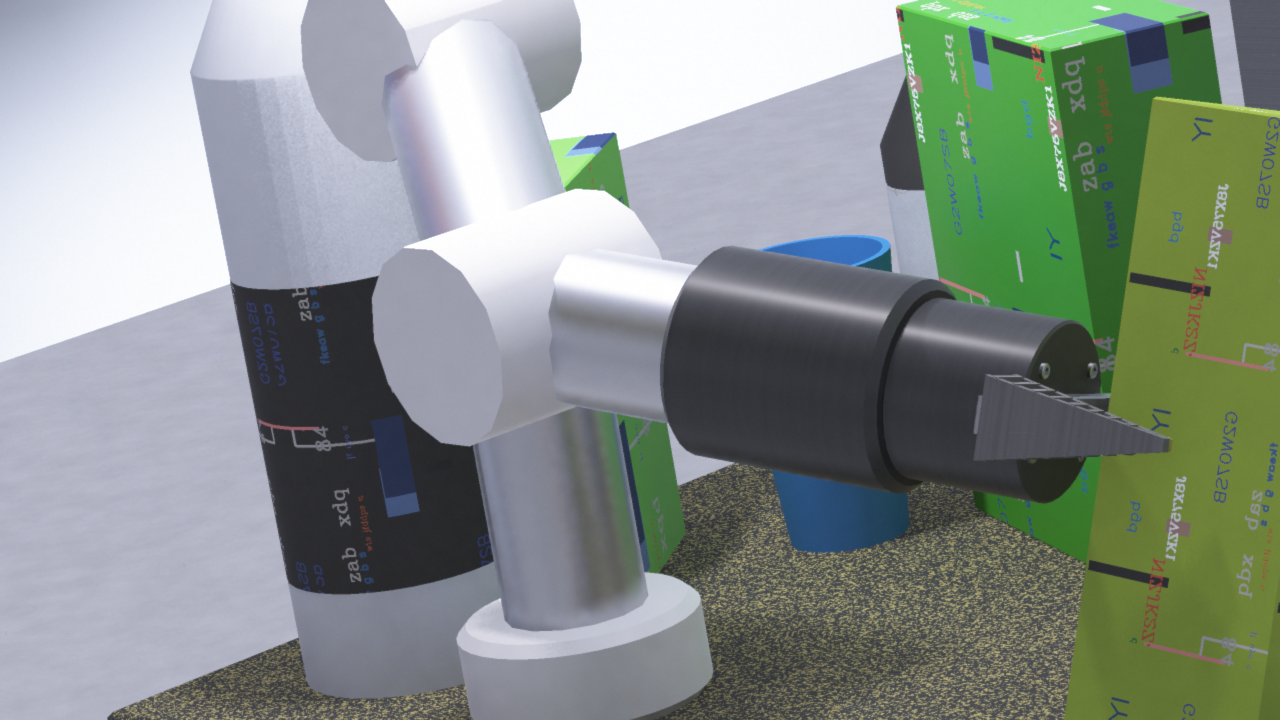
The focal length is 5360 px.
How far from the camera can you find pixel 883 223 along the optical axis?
6.83m

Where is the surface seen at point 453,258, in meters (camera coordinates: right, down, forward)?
(-0.059, -0.032, 1.697)

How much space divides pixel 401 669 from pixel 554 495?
12.3 centimetres

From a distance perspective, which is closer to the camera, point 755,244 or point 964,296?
point 964,296

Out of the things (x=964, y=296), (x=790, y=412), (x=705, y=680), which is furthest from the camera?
(x=964, y=296)

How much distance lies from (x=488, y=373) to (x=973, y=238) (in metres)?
0.35

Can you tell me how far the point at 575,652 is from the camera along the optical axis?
6.074ft

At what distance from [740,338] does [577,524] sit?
0.717ft

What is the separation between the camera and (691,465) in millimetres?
5822

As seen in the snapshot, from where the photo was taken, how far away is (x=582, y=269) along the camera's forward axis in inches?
67.13

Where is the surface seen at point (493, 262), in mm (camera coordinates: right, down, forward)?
(-46, -31, 1699)

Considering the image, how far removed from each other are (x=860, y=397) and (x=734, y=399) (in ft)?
0.15

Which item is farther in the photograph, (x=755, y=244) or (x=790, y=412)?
(x=755, y=244)

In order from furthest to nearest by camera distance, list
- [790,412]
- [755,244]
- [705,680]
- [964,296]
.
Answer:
[755,244] > [964,296] > [705,680] > [790,412]

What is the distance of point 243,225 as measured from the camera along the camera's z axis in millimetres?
1920

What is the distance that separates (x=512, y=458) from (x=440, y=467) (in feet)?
0.27

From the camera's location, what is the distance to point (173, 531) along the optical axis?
592.4 cm

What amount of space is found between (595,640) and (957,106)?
26.2 cm

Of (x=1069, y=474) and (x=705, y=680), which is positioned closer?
(x=1069, y=474)

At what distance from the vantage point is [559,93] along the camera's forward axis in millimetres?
1867

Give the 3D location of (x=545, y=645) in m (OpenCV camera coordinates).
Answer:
(-0.033, 0.099, 1.855)

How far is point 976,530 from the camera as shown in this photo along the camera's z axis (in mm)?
2030

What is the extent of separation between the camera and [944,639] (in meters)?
1.90
